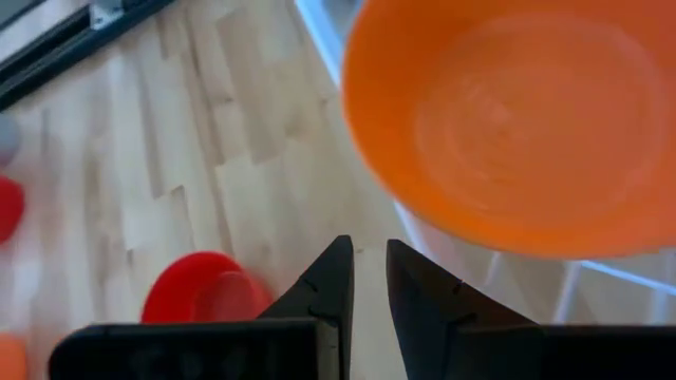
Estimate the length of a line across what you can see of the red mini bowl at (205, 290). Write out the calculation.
Physical span ≈ 9.6 cm
Edge pixels: (152, 287), (264, 287)
Span in pixels = 264 - 152 = 112 px
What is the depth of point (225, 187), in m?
0.357
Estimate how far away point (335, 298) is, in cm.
6.8
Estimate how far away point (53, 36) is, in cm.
51.3
